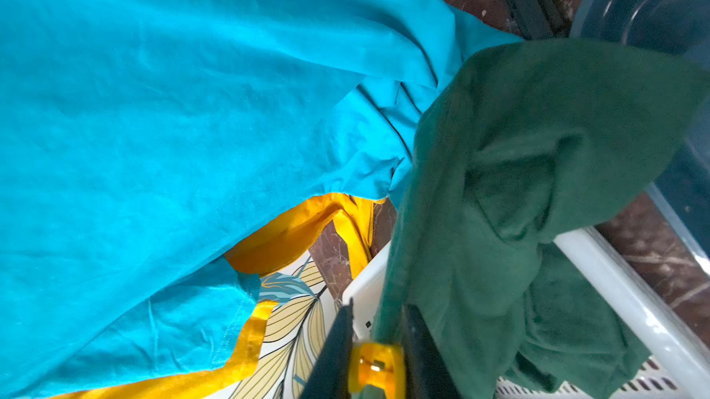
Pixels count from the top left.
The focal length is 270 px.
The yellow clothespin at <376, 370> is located 0.018 meters from the end effector's fingertips.
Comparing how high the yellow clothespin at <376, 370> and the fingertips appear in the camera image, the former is lower.
